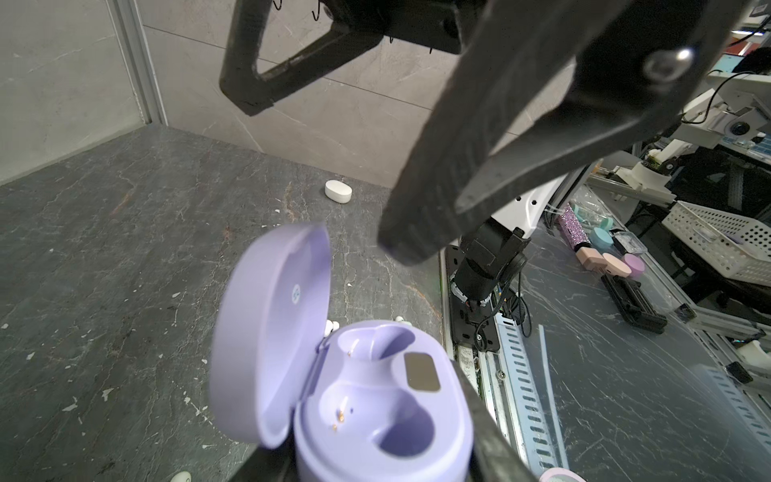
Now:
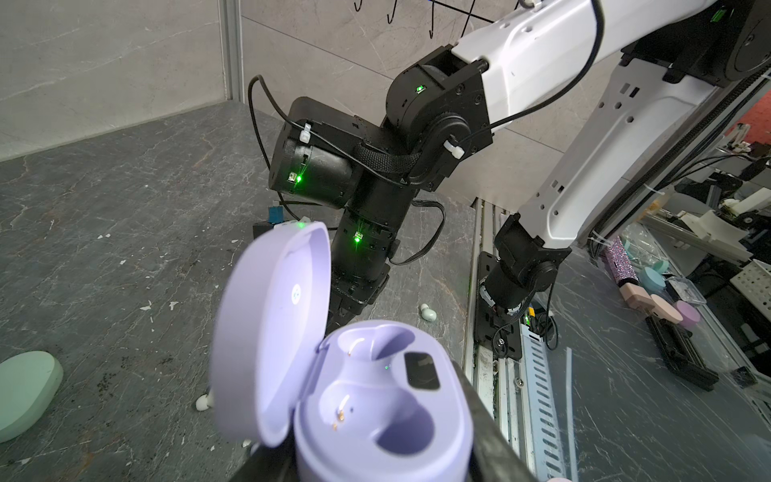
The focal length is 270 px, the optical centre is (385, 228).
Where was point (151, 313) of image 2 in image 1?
[79, 411]
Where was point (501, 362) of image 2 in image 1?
[481, 357]
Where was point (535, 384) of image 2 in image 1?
[515, 372]
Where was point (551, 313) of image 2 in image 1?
[521, 295]
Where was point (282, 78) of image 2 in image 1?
[207, 92]
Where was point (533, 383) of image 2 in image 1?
[514, 371]
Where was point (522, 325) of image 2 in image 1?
[496, 314]
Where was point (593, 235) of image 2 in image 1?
[547, 207]
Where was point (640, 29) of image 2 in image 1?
moved
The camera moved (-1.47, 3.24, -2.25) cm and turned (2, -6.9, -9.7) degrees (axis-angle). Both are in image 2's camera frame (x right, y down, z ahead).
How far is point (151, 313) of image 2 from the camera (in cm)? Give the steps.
In image 1: (79, 411)
Lens distortion: small, but non-square pixels can throw off triangulation
Depth by eye: about 30.1 cm
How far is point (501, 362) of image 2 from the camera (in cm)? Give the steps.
In image 1: (481, 357)
Lens distortion: small, but non-square pixels can throw off triangulation
Depth by eye: about 38.3 cm
